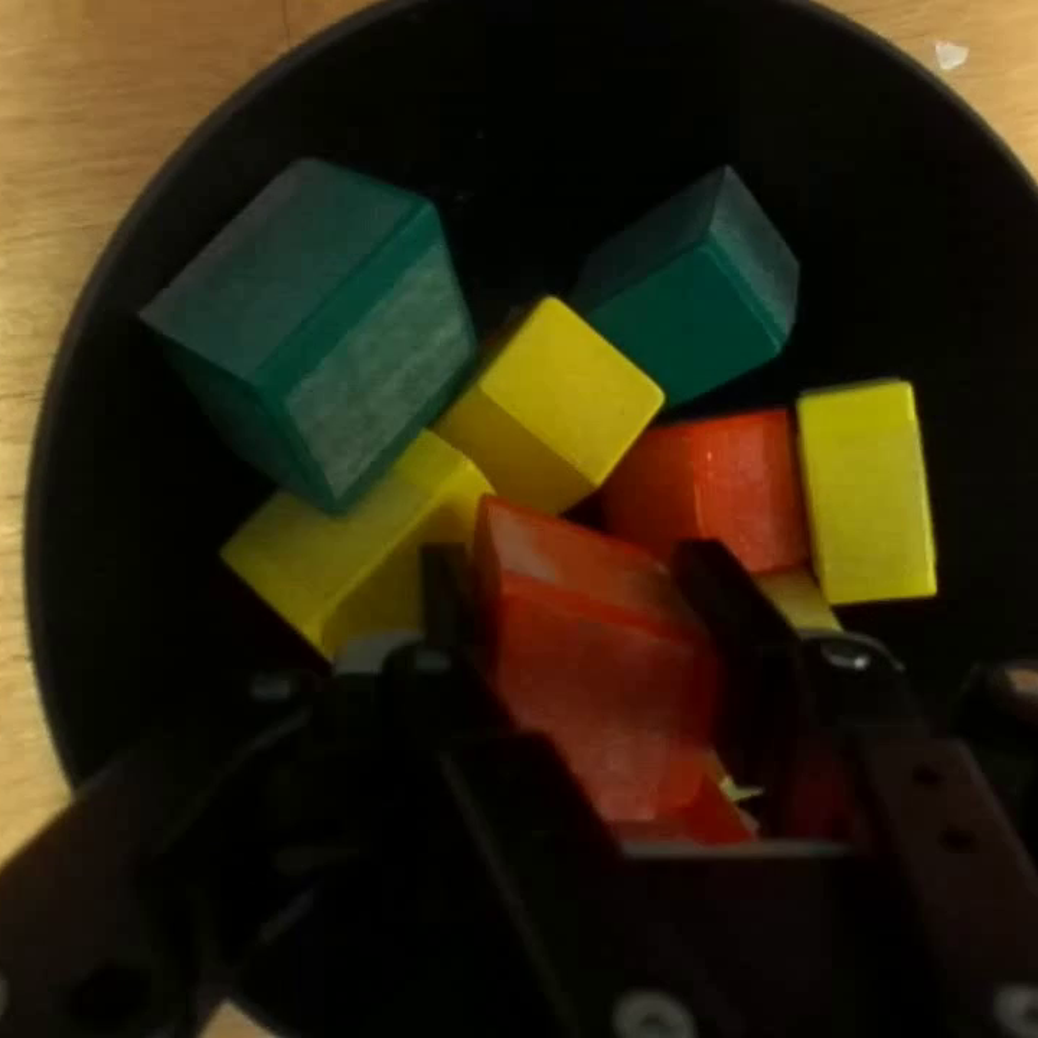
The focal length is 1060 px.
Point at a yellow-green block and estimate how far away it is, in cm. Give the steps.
Location: (858, 420)
Opposite edges: (852, 386), (880, 600)
Size in pixels = sqrt((880 - 852)**2 + (600 - 386)**2) = 216 px
True size ~ 3.7 cm
Distance from the camera = focal length * true size / size in pixels = 1060 * 3.7 / 216 = 18.2 cm
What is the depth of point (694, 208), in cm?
17.9
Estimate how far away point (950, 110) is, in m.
0.160
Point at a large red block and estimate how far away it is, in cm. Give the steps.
Location: (704, 480)
Opposite edges: (605, 516), (799, 485)
Size in pixels = sqrt((799 - 605)**2 + (516 - 485)**2) = 196 px
True size ~ 3.5 cm
Distance from the camera = focal length * true size / size in pixels = 1060 * 3.5 / 196 = 18.9 cm
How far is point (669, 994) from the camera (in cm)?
7.0
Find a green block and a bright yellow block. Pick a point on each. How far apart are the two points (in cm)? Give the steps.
Green block: at (313, 319), depth ~ 15.2 cm
Bright yellow block: at (557, 405), depth ~ 18.0 cm
Difference across the image ~ 4.0 cm
Depth difference = 18.0 - 15.2 = 2.8 cm
Distance = sqrt(difference across the image**2 + depth difference**2) = sqrt(4.0**2 + 2.8**2) = 4.9 cm
